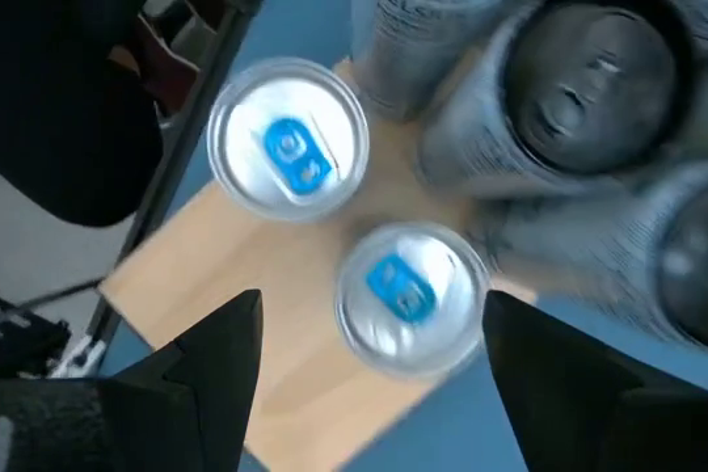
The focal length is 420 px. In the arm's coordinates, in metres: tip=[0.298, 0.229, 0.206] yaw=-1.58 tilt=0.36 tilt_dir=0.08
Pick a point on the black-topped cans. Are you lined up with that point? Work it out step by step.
Black-topped cans: at (597, 91)
Going straight down, the gripper lands at: (367, 265)
Error right in the image ≈ 0.056 m
Error up in the image ≈ 0.057 m
Image right, in the arm's axes = (cos(yaw), sin(yaw)) = (cos(-1.58), sin(-1.58)) = (-0.009, -1.000)
Image up, in the arm's axes = (-sin(yaw), cos(yaw)) = (1.000, -0.009)
Move = error right × image right + error up × image up = 0.056 × (-0.009, -1.000) + 0.057 × (1.000, -0.009) = (0.056, -0.057) m
Target = tip + move = (0.298, 0.229) + (0.056, -0.057) = (0.354, 0.172) m
Length of the move = √(0.056² + (-0.057)²) = 0.080 m
Lined up (within 0.02 m)? 0.080 ≥ 0.02, so no
